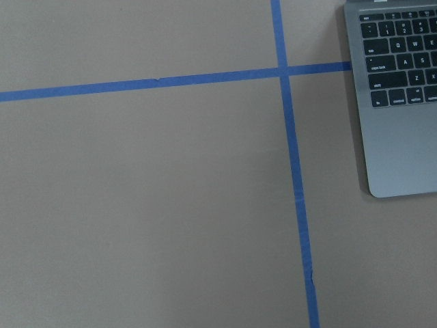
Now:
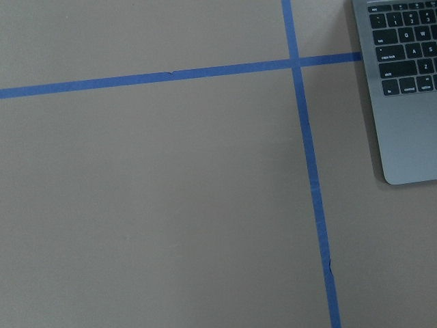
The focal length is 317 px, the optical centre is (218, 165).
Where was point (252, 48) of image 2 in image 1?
[240, 55]
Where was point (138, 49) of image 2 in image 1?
[125, 55]
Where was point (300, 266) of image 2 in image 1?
[282, 277]
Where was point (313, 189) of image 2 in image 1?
[297, 200]
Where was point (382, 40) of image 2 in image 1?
[372, 50]
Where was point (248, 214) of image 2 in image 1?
[232, 223]
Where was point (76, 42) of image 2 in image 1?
[63, 47]
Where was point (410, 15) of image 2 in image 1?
[403, 24]
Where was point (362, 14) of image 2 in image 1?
[354, 22]
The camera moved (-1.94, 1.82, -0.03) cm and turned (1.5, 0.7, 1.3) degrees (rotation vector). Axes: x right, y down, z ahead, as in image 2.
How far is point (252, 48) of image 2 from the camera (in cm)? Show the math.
Match in image 1: (240, 55)
Lens distortion: small
With the camera's turn undone = (240, 55) rotated by (-1.5, -0.7, -1.3) degrees = (234, 64)
Parallax in x = 234 - 252 = -18 px
Pixels from centre = 234 - 218 = 16 px
Depth = (focal length * move right - pixels from centre * move ahead) / parallax = (317 * (-1.94) - 16 * (-0.03)) / (-18) = (-614.98 - (-0.48)) / (-18) = -614.5 / (-18) = 34.1 cm
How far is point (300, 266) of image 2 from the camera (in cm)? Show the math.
Match in image 1: (282, 277)
Lens distortion: small
With the camera's turn undone = (282, 277) rotated by (-1.5, -0.7, -1.3) degrees = (281, 285)
Parallax in x = 281 - 300 = -19 px
Pixels from centre = 281 - 218 = 63 px
Depth = (focal length * move right - pixels from centre * move ahead) / parallax = (317 * (-1.94) - 63 * (-0.03)) / (-19) = (-614.98 - (-1.89)) / (-19) = -613.09 / (-19) = 32.3 cm
